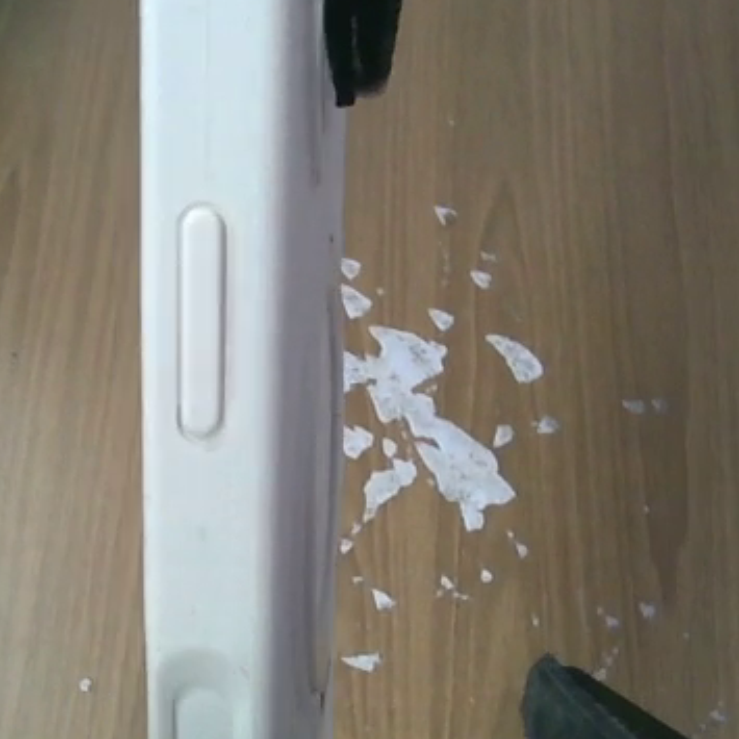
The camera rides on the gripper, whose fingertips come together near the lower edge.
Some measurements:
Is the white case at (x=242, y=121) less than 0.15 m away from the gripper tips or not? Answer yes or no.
yes
